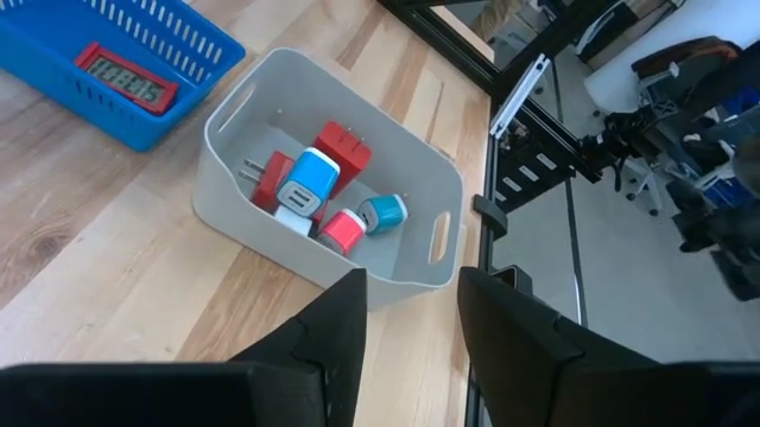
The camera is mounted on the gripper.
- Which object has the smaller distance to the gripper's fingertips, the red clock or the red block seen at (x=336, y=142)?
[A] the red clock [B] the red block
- [B]
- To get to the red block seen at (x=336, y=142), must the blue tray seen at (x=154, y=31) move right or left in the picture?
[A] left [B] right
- [B]
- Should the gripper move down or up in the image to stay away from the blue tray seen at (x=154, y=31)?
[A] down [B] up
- [A]
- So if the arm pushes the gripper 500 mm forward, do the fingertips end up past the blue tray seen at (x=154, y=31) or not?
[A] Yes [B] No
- [A]
